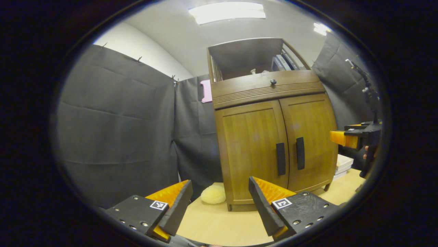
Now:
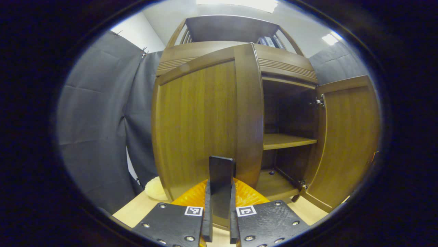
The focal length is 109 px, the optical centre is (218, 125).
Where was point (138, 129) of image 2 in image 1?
[187, 149]
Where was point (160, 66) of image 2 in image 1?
[214, 100]
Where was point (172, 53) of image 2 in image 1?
[219, 89]
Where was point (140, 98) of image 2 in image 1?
[186, 123]
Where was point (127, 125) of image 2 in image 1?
[176, 147]
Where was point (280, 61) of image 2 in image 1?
[295, 82]
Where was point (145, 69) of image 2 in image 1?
[182, 96]
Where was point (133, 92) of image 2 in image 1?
[177, 118]
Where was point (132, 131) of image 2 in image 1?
[182, 151]
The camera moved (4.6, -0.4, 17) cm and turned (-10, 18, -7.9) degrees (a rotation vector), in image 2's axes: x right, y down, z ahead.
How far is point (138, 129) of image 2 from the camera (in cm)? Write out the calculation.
In image 1: (187, 149)
Lens distortion: too large to triangulate
Estimated depth ≈ 76.1 cm
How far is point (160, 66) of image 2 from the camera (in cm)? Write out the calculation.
In image 1: (214, 100)
Lens distortion: too large to triangulate
Estimated depth ≈ 27.1 cm
